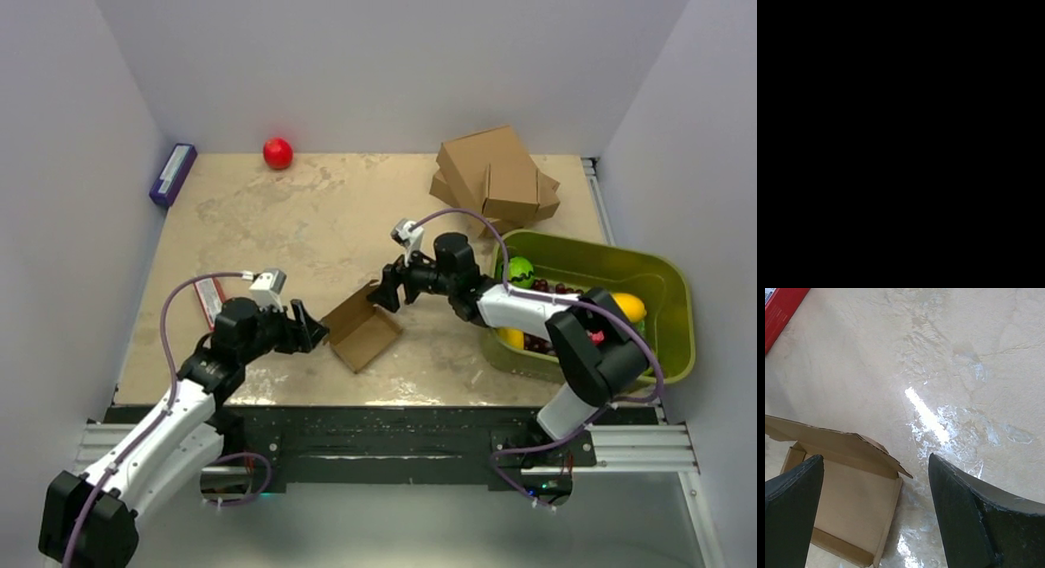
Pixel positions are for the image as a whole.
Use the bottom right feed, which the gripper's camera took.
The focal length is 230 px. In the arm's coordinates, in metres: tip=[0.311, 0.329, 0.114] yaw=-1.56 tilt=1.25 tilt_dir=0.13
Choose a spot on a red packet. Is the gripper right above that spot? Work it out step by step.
Red packet: pixel (770, 314)
Where the gripper would land: (906, 480)
Error right in the image ~ -0.190 m
Error up in the image ~ 0.252 m
Image right, in the arm's axes = (cos(yaw), sin(yaw)) = (cos(-1.56), sin(-1.56)) = (0.011, -1.000)
Image up, in the arm's axes = (-sin(yaw), cos(yaw)) = (1.000, 0.011)
Move = error right * image right + error up * image up = -0.190 * (0.011, -1.000) + 0.252 * (1.000, 0.011) = (0.250, 0.193) m
Goal = tip + move = (0.311, 0.329) + (0.250, 0.193) = (0.561, 0.522) m
Length of the move = sqrt(0.250**2 + 0.193**2) = 0.316 m
Lined up (within 0.02 m)? 0.316 >= 0.02, so no
